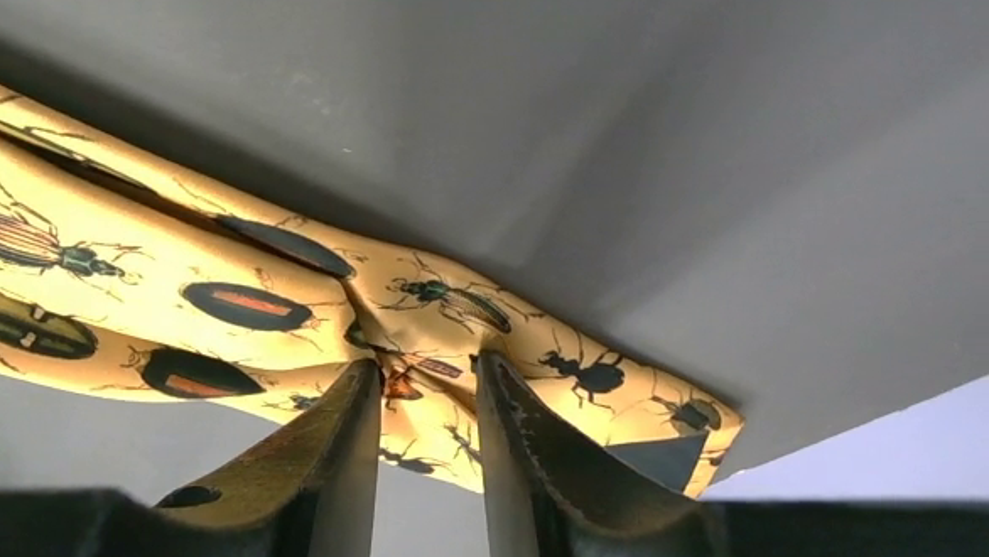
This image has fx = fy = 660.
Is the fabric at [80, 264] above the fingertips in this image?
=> Yes.
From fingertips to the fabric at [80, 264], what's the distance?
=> 7.3 centimetres.
